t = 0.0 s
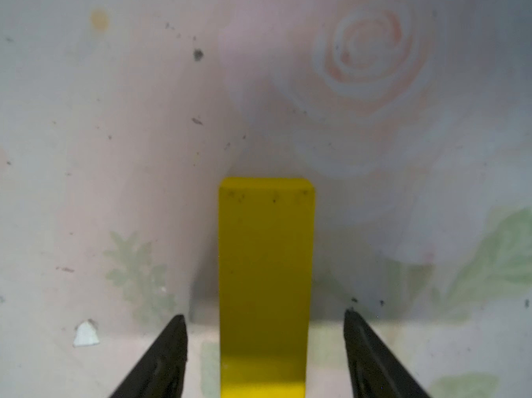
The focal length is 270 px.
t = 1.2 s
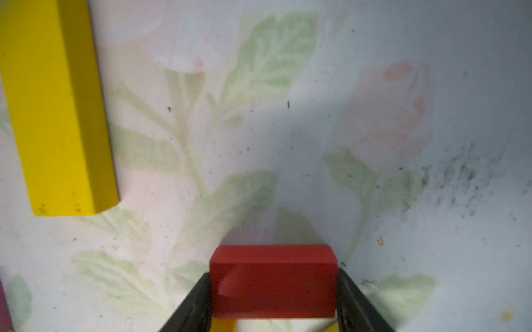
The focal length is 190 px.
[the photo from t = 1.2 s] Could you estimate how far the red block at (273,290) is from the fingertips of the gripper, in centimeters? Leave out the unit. 1.2
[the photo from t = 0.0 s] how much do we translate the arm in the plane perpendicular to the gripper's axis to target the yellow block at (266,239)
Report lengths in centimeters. 0.2 to the right / 3.3 up
